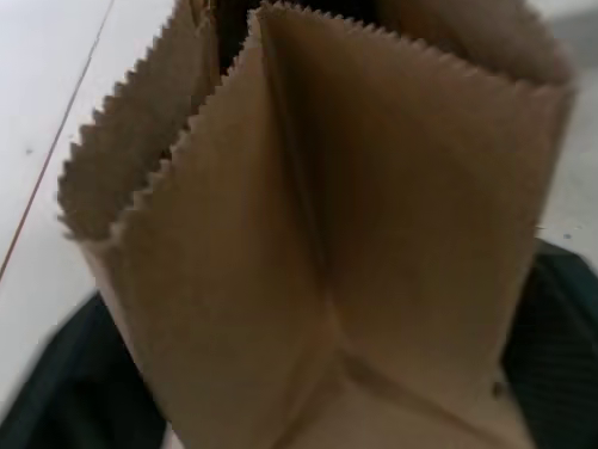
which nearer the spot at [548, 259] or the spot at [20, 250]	the spot at [548, 259]
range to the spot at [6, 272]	230 mm
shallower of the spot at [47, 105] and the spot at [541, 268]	the spot at [541, 268]
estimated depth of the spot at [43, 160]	284 mm
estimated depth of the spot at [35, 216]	253 mm
